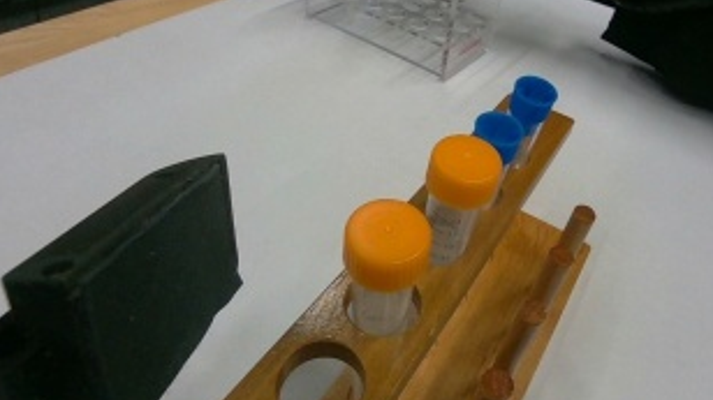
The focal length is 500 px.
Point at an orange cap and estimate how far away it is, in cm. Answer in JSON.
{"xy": [387, 230], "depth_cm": 11.9}
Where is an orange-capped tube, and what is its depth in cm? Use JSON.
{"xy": [464, 160], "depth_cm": 14.4}
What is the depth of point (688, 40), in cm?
39.8
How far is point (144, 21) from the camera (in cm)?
46.3
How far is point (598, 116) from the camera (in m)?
0.40
